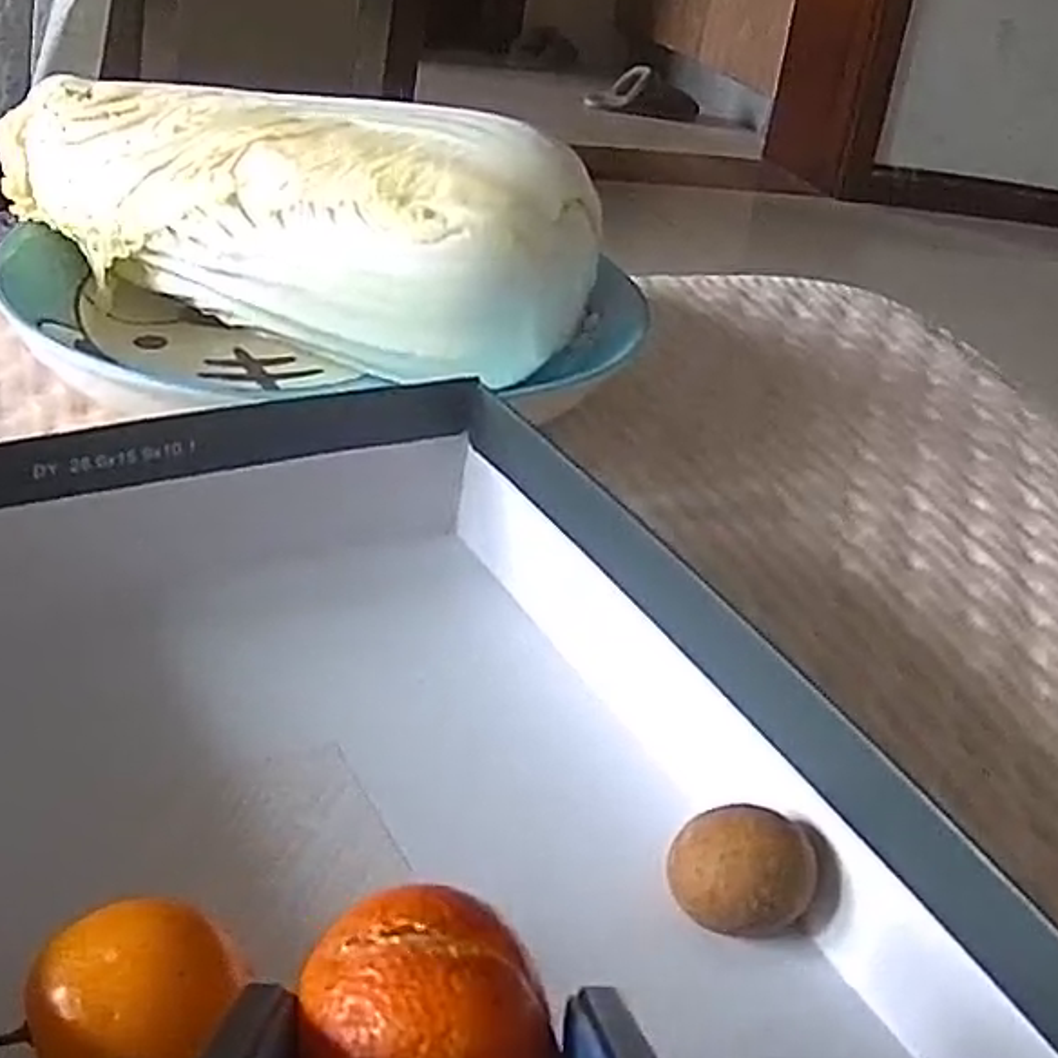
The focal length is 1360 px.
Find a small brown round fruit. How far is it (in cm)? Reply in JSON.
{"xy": [740, 868], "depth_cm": 22.6}
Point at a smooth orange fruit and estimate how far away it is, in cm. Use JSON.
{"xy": [133, 981], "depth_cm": 18.0}
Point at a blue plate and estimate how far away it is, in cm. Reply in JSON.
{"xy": [598, 346], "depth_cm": 38.5}
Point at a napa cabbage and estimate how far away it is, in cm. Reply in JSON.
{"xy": [312, 216], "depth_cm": 35.6}
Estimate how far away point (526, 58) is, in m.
3.035
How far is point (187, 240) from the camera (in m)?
0.372
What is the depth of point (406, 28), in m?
1.952
